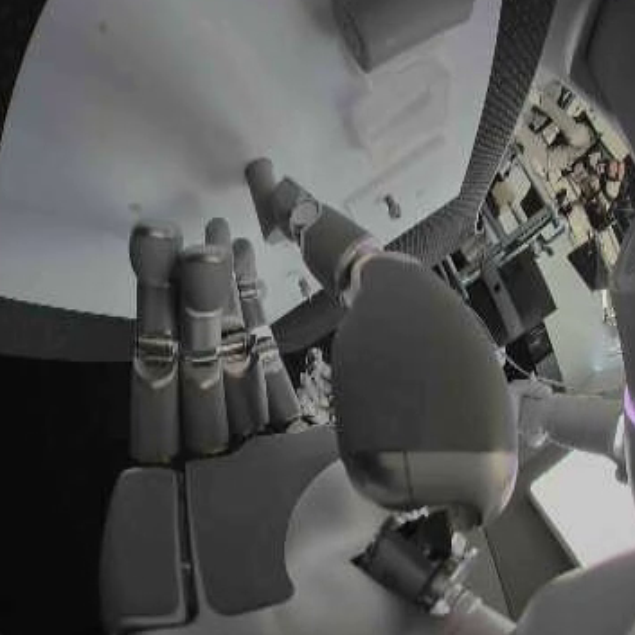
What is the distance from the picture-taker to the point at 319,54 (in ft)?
0.30

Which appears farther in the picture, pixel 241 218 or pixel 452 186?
pixel 452 186

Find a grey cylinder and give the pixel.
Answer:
(407, 8)

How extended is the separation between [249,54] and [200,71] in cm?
2.3

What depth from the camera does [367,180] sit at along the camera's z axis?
0.648 ft

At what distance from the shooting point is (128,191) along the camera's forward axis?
0.314ft

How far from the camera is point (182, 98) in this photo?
76 millimetres

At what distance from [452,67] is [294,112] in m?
0.12

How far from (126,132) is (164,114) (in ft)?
0.06

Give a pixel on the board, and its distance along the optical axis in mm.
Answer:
(207,76), 75 mm

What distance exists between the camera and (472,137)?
198 millimetres

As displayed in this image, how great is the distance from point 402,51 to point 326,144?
0.259ft

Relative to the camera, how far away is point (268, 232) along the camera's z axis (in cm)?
11.1

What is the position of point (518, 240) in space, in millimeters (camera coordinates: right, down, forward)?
(1082, -301, 994)

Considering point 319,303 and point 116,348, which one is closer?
point 116,348

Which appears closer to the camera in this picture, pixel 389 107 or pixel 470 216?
pixel 389 107

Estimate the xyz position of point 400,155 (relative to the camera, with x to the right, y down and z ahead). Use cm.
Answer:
(7.3, -11.1, 18.2)

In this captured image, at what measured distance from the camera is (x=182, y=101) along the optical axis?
78 mm

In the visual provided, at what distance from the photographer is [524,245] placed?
1.00 meters
